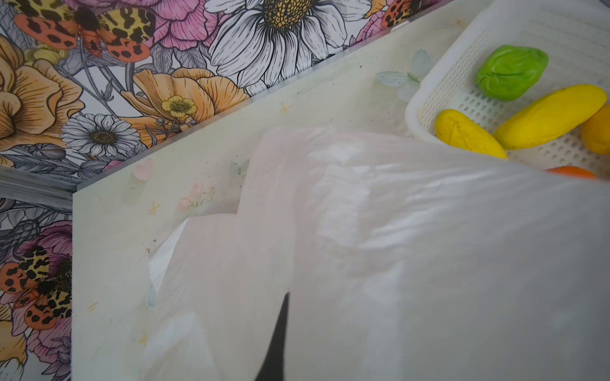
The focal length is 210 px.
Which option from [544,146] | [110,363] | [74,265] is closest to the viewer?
[544,146]

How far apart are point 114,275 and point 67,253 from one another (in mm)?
186

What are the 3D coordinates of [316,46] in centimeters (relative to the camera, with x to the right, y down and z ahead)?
(3.9, -26.5, 44.5)

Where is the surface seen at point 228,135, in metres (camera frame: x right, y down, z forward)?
(-0.146, -0.095, 0.456)

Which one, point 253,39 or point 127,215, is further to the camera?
point 127,215

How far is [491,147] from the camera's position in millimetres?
301

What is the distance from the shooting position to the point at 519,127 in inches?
11.72

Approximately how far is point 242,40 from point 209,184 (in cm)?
25.8

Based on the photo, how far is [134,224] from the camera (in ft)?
1.448

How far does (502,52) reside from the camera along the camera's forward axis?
0.312 m

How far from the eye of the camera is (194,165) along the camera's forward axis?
452 mm

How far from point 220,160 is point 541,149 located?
1.796ft

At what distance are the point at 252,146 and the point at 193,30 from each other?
199 millimetres

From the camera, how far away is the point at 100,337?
0.388 metres

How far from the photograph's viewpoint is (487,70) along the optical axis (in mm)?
324

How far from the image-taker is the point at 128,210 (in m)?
0.454

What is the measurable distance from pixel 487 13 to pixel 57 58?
612 millimetres

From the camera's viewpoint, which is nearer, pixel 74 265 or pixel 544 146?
pixel 544 146

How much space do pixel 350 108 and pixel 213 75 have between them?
0.898 ft

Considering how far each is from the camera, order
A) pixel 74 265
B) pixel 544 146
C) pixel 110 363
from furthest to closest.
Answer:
pixel 74 265
pixel 110 363
pixel 544 146

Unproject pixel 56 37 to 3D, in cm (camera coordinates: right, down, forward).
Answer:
(-32.7, -18.6, 29.0)

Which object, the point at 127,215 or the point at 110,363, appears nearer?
the point at 110,363

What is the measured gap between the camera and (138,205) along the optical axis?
0.453 meters
